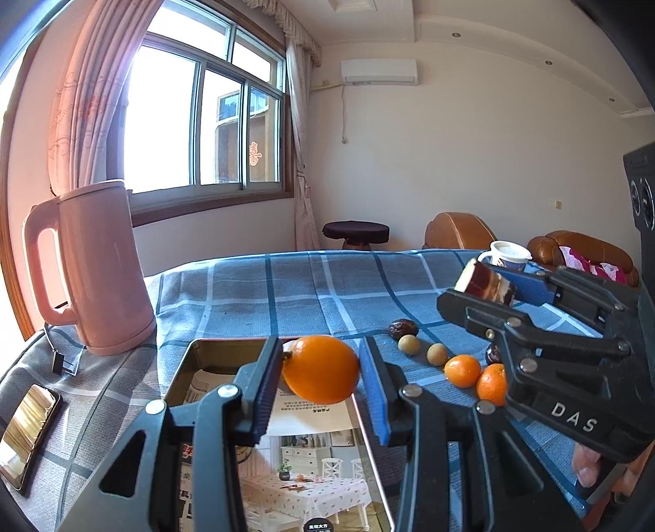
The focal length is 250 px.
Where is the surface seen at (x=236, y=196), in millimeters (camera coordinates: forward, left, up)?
(1574, 575, 572)

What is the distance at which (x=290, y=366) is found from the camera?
0.112 meters

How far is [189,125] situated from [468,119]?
2.468m

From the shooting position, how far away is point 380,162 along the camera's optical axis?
227.9 centimetres

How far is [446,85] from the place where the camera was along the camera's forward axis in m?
1.741

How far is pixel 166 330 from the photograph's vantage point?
31.7 cm

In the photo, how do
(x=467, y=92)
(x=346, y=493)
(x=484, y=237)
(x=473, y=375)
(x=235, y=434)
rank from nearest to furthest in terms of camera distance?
(x=235, y=434) < (x=346, y=493) < (x=473, y=375) < (x=484, y=237) < (x=467, y=92)

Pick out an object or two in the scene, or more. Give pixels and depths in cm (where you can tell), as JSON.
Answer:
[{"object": "dark wrinkled fruit", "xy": [403, 328], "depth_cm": 29.2}, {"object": "pink kettle", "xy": [92, 270]}, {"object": "phone", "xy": [27, 434]}, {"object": "metal tray", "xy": [205, 348], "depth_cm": 23.4}]

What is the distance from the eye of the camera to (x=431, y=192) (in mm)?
2215

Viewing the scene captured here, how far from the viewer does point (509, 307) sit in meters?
0.091

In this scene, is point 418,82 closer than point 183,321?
No

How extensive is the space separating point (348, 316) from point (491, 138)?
2667 millimetres

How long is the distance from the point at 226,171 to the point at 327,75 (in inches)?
66.37

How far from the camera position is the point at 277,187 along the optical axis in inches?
86.51

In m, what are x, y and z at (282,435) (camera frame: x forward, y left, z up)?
(0.178, 0.032, -0.129)

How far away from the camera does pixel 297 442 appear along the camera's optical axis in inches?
6.77

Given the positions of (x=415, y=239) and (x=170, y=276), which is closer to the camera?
(x=170, y=276)

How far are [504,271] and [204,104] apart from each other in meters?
1.764
